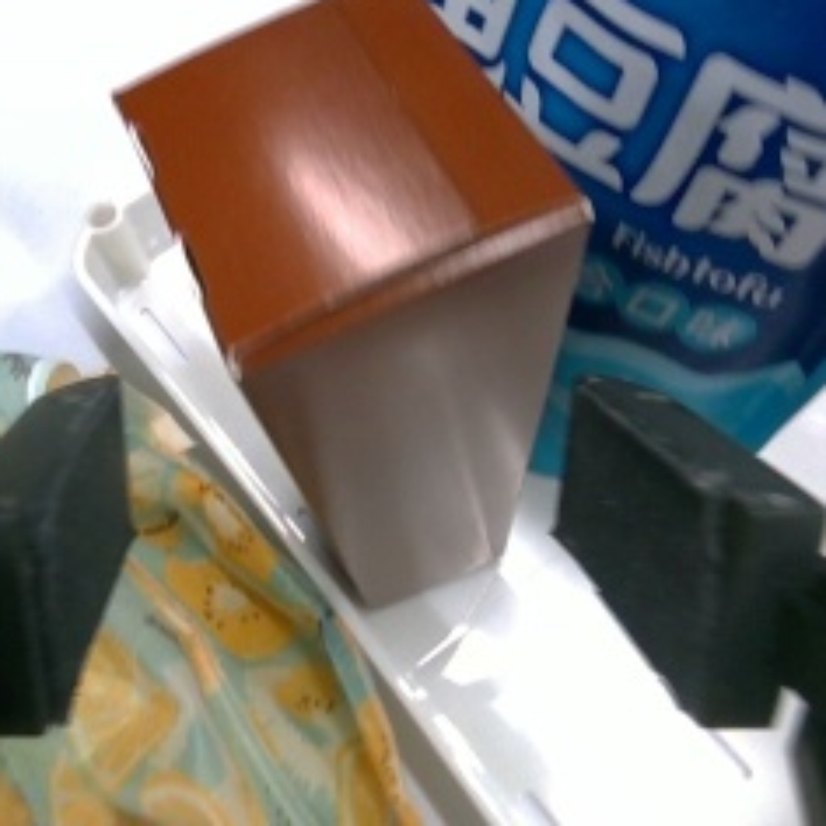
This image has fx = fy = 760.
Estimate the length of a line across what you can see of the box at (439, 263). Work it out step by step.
Physical size ≈ 4.9 cm
Opposite edges: (233, 359), (582, 198)
Apparent size = √((582 - 233)² + (359 - 198)²) = 384 px
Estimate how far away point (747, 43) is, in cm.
13.3
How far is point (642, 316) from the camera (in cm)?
18.7
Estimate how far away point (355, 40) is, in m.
0.114
